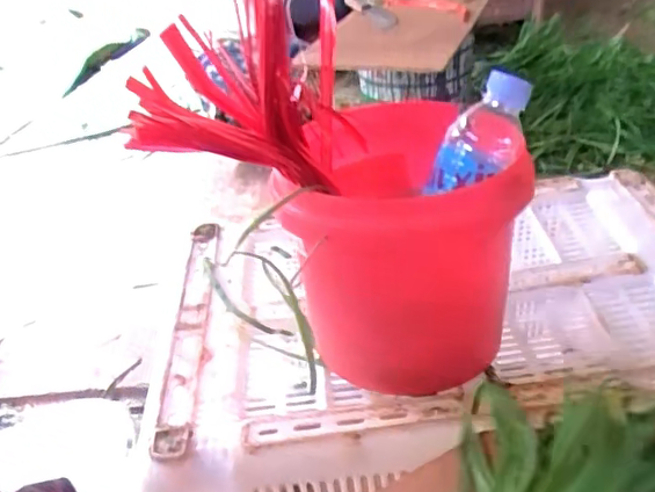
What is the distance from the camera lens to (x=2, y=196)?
1.933 m

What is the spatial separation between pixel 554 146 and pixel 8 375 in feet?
4.430

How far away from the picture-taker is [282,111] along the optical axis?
0.510m

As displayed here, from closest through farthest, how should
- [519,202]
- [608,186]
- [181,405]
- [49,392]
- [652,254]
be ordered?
[519,202]
[181,405]
[652,254]
[608,186]
[49,392]

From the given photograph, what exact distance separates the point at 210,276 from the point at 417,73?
2.703ft

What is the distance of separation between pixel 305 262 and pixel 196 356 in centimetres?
18.5

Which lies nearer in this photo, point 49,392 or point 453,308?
point 453,308

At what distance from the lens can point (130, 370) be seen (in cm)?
116.2

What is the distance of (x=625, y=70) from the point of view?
180.2 cm

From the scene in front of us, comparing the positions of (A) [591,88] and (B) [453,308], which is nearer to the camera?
(B) [453,308]

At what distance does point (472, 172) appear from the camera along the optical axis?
466mm

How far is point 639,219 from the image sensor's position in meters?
0.731

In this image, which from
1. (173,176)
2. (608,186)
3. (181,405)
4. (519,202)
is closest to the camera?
(519,202)

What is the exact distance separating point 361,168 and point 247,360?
8.73 inches

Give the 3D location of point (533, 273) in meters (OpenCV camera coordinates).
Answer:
(0.220, 0.029, 0.690)

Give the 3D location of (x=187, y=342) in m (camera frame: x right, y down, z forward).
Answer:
(-0.139, 0.096, 0.639)

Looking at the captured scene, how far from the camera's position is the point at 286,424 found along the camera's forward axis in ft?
1.758

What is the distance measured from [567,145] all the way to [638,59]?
0.442 metres

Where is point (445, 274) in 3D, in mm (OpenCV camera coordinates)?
(87, 21, 478)

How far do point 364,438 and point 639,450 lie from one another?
0.731ft

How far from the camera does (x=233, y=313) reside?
26.38 inches

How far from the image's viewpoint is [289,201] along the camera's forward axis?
0.479 metres

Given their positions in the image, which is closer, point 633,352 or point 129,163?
point 633,352
